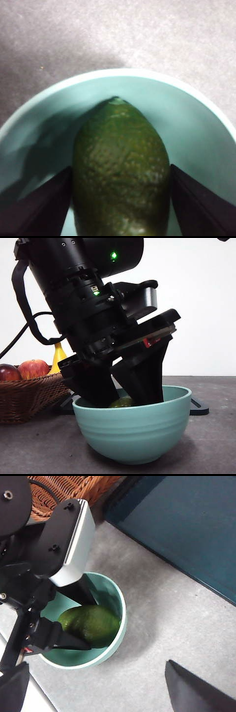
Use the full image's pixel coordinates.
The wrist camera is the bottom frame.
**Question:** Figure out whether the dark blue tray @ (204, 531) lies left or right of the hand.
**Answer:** right

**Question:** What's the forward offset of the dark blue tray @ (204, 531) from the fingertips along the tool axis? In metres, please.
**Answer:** 0.245

